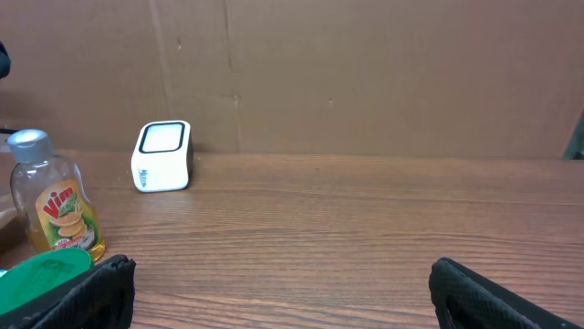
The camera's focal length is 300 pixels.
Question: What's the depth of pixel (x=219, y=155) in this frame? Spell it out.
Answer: Sixty-four centimetres.

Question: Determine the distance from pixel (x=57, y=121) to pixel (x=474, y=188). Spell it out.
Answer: Eighty-eight centimetres.

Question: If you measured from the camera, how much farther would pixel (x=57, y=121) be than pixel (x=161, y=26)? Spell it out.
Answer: Eleven centimetres.

